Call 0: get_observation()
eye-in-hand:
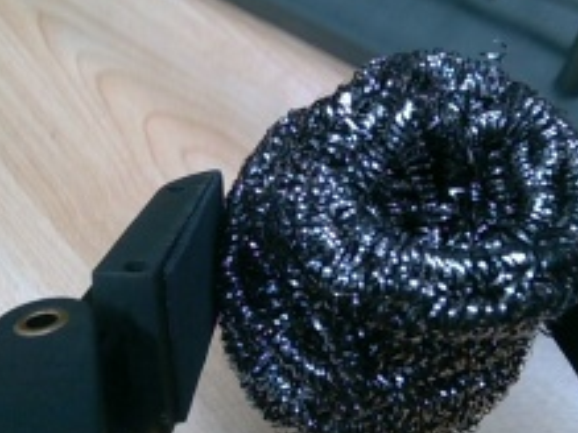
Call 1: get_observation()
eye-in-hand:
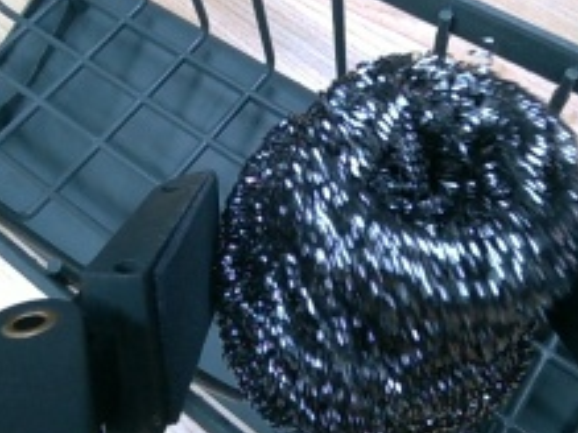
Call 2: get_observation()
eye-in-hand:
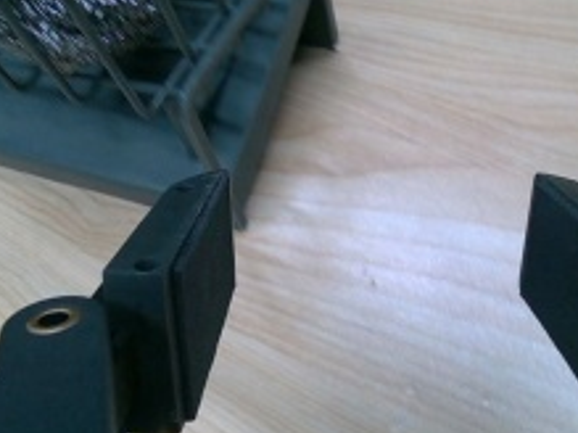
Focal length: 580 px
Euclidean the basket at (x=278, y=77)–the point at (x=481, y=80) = 7.6cm
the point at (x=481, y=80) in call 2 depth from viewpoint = 20.9cm
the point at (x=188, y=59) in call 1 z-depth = 19.2cm
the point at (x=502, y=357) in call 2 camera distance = 15.6cm
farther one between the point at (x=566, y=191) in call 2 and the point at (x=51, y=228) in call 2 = the point at (x=51, y=228) in call 2
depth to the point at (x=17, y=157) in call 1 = 20.6cm
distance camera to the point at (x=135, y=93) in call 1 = 19.4cm
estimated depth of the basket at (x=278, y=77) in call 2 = 20.3cm
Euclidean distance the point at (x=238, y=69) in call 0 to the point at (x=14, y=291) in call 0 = 10.3cm
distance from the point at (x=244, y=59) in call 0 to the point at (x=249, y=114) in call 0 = 2.6cm
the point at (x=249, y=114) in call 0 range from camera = 19.6cm
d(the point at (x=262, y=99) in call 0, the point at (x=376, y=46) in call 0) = 4.3cm
